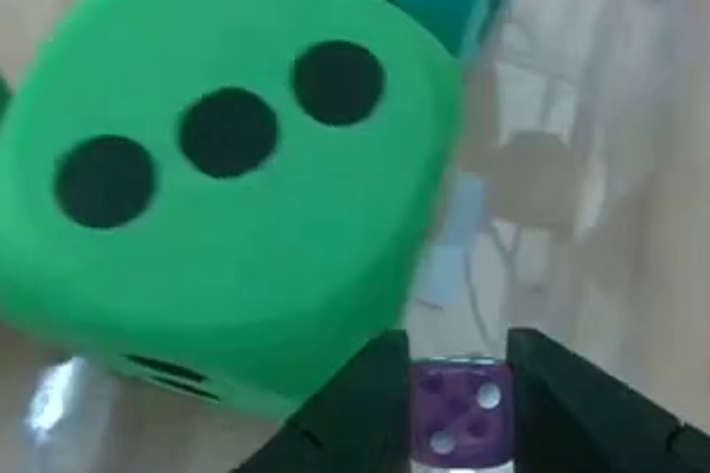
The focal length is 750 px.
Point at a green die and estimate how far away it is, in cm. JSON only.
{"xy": [230, 128], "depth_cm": 12.9}
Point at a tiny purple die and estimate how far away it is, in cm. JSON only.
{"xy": [462, 388], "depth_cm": 9.6}
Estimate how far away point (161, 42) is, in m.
0.14
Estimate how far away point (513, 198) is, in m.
0.22
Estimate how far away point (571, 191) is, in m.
0.22
